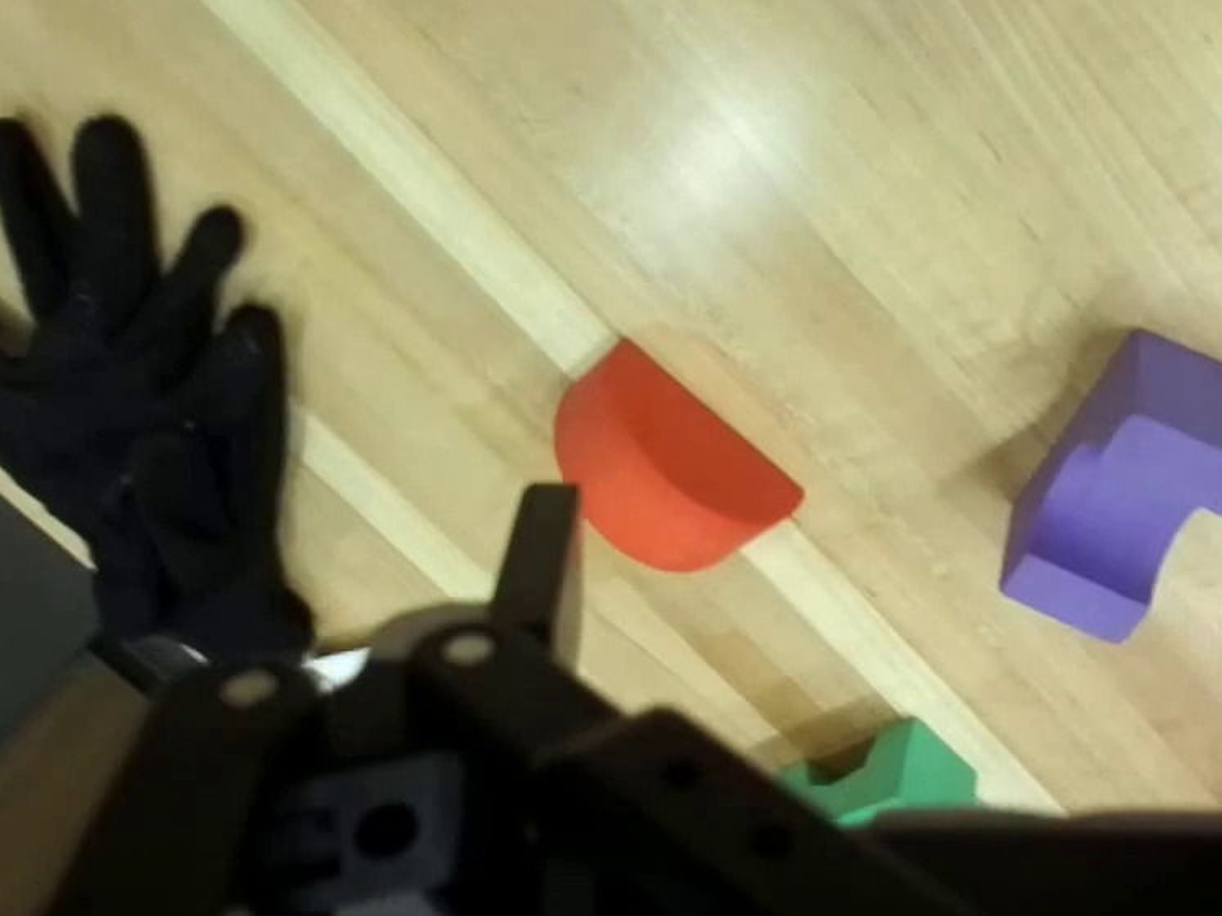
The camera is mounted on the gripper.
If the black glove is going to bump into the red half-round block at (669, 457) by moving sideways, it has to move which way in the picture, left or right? Right
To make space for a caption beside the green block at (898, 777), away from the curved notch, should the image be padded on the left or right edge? Left
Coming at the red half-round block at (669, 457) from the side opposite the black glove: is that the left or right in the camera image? Right
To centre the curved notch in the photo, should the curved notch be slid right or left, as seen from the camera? Left
